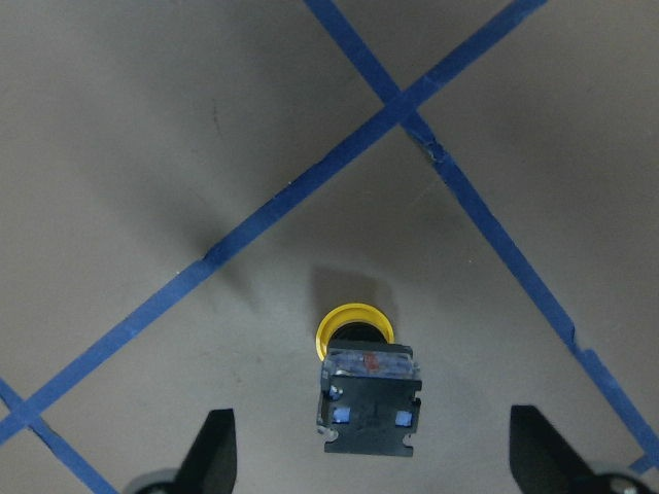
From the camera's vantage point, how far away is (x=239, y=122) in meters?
0.221

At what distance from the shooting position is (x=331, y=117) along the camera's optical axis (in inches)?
8.75

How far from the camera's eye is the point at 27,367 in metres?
0.236

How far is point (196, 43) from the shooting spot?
21.4cm

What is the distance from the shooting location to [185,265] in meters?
0.231

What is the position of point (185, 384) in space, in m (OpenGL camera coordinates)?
(-0.074, -0.069, -0.242)

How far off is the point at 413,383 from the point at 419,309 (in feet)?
0.248

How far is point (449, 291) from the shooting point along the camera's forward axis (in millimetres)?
240

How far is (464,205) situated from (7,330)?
9.10 inches

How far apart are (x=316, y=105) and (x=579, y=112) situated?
12.5 centimetres

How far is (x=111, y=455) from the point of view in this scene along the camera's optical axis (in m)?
0.247

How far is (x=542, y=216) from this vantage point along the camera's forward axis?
0.236 meters

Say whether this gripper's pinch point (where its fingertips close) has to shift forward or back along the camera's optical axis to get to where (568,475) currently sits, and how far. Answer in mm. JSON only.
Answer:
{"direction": "back", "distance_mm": 50}

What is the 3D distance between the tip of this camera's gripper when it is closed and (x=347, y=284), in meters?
0.086

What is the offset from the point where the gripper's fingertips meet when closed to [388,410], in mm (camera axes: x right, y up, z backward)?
(8, 0, -10)

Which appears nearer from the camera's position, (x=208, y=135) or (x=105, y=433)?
(x=208, y=135)

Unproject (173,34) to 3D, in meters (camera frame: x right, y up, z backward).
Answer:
(-0.071, 0.096, -0.213)

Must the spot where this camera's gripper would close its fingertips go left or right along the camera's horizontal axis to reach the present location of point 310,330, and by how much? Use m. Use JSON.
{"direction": "left", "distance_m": 0.023}

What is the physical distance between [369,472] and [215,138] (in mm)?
190

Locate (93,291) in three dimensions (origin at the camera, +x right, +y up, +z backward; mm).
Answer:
(-116, -21, -231)

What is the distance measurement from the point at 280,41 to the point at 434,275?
0.433 feet

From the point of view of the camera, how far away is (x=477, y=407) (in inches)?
9.94

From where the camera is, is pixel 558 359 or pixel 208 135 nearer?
pixel 208 135

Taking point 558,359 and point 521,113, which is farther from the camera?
point 558,359

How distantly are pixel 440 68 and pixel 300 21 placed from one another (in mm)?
67
